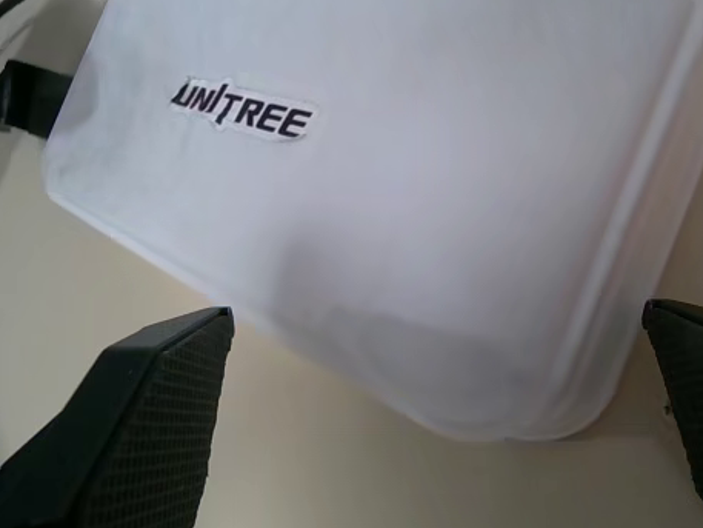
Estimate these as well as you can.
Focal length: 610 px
depth of the box at x=403, y=163
Use a full sentence.
=> The image puts the box at x=403, y=163 at a depth of 10.9 cm.
What's the camera's distance to the spot at pixel x=351, y=357? Use a full sentence.
=> Measured from the camera, the spot at pixel x=351, y=357 is 10.5 cm away.
Tell me the distance from the viewpoint to the spot at pixel x=165, y=265. Use a full sentence.
=> The distance from the camera to the spot at pixel x=165, y=265 is 14.8 cm.
Which has more distance from the camera: the spot at pixel x=145, y=434 or the spot at pixel x=293, y=56? Use a full sentence.
=> Seen from the camera, of the spot at pixel x=293, y=56 and the spot at pixel x=145, y=434 the further one is the spot at pixel x=293, y=56.
